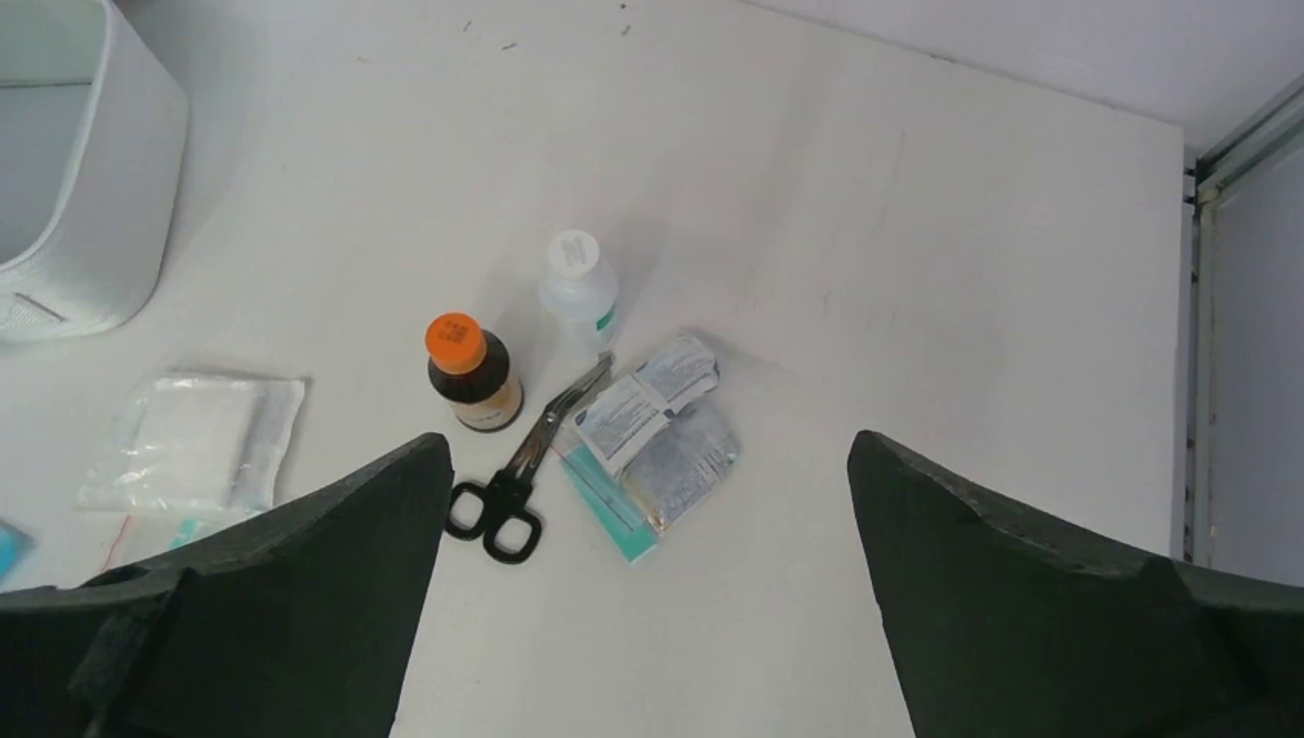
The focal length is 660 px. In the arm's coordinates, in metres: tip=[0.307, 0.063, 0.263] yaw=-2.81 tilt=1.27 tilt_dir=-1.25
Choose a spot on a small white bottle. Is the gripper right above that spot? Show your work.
Small white bottle: pixel (578, 289)
Going straight down, the gripper lands at: (643, 559)
Offset right in the picture ≈ -0.037 m
Offset up in the picture ≈ 0.135 m
Picture right, in the arm's axes = (cos(yaw), sin(yaw)) = (cos(-2.81), sin(-2.81)) = (-0.946, -0.326)
Picture up, in the arm's axes = (-sin(yaw), cos(yaw)) = (0.326, -0.946)
Move = offset right · picture right + offset up · picture up = -0.037 · (-0.946, -0.326) + 0.135 · (0.326, -0.946) = (0.079, -0.116) m
New position = tip + move = (0.307, 0.063) + (0.079, -0.116) = (0.386, -0.053) m
Length of the move = √(0.079² + (-0.116)²) = 0.140 m
Lined up (within 0.02 m)? 0.140 ≥ 0.02, so no
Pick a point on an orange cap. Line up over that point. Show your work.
Orange cap: pixel (455, 339)
Going straight down, the gripper lands at: (643, 559)
Offset right in the picture ≈ -0.096 m
Offset up in the picture ≈ 0.099 m
Picture right, in the arm's axes = (cos(yaw), sin(yaw)) = (cos(-2.81), sin(-2.81)) = (-0.946, -0.326)
Picture up, in the arm's axes = (-sin(yaw), cos(yaw)) = (0.326, -0.946)
Move = offset right · picture right + offset up · picture up = -0.096 · (-0.946, -0.326) + 0.099 · (0.326, -0.946) = (0.123, -0.062) m
New position = tip + move = (0.307, 0.063) + (0.123, -0.062) = (0.430, 0.001) m
Length of the move = √(0.123² + (-0.062)²) = 0.138 m
Lined up before moving (within 0.02 m)? 0.138 ≥ 0.02, so no
